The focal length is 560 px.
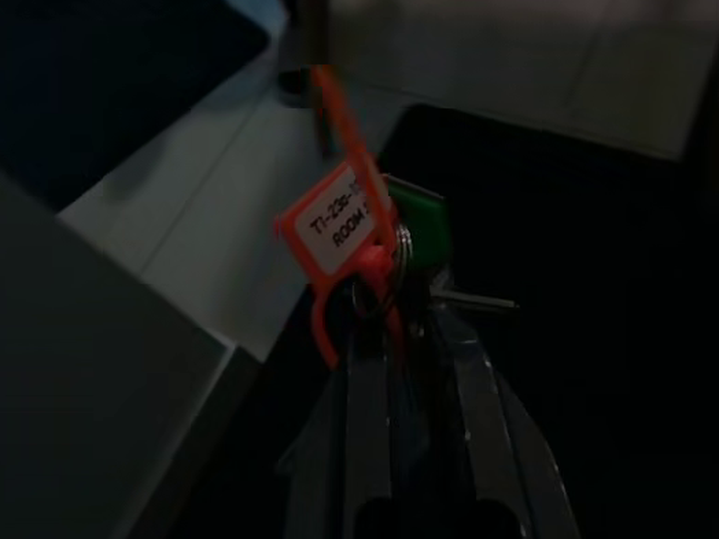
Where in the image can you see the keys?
(369, 247)

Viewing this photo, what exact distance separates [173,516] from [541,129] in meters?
0.85

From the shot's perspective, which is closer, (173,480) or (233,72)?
(173,480)

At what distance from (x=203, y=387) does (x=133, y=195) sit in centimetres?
46.7

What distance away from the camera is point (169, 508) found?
0.85 meters

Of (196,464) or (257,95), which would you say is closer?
(196,464)

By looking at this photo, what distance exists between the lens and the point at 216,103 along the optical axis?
3.962ft

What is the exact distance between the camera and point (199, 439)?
2.833ft

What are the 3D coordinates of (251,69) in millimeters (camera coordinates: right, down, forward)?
(-236, -441, 1233)

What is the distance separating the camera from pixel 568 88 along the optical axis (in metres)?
0.96

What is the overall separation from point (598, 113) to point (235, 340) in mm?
709

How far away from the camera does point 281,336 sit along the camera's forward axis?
0.92m

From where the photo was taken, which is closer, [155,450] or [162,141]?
[155,450]

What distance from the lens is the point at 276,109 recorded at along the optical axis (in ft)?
3.80

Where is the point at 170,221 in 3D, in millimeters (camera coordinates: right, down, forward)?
(-354, -90, 1063)

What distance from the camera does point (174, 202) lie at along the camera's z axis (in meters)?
1.09

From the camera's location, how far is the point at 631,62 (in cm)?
95.4

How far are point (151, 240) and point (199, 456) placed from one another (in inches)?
16.10
